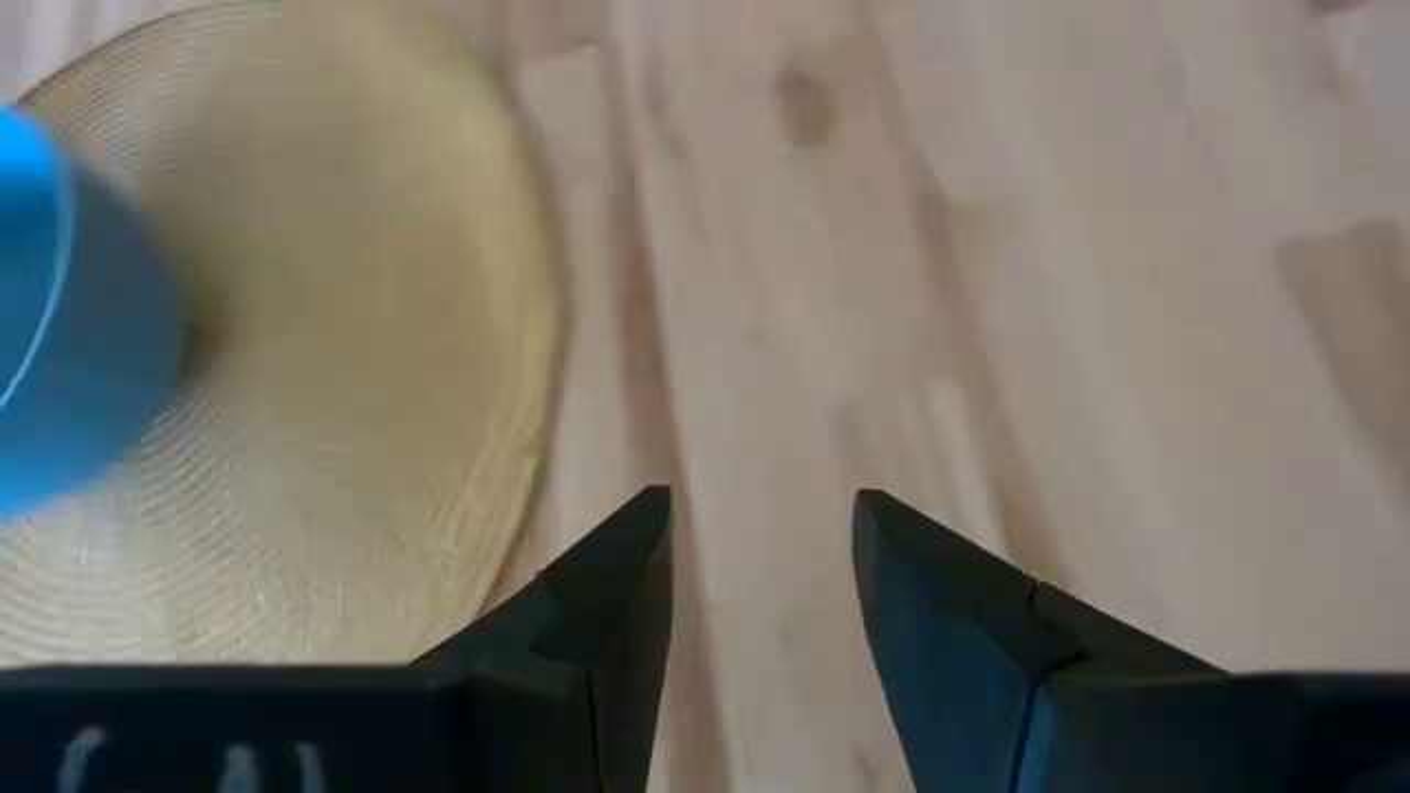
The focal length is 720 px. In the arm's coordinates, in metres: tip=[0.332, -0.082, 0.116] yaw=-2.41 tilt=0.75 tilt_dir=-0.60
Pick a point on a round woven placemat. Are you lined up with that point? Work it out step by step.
Round woven placemat: at (333, 377)
Going straight down, the gripper lands at: (827, 601)
Error right in the picture ~ -0.174 m
Error up in the picture ~ 0.083 m
Picture right, in the arm's axes = (cos(yaw), sin(yaw)) = (cos(-2.41), sin(-2.41)) = (-0.744, -0.668)
Picture up, in the arm's axes = (-sin(yaw), cos(yaw)) = (0.668, -0.744)
Move = error right * picture right + error up * picture up = -0.174 * (-0.744, -0.668) + 0.083 * (0.668, -0.744) = (0.185, 0.054) m
New position = tip + move = (0.332, -0.082) + (0.185, 0.054) = (0.517, -0.028) m
Distance to move = sqrt(0.185**2 + 0.054**2) = 0.193 m
Lined up (within 0.02 m)? 0.193 >= 0.02, so no
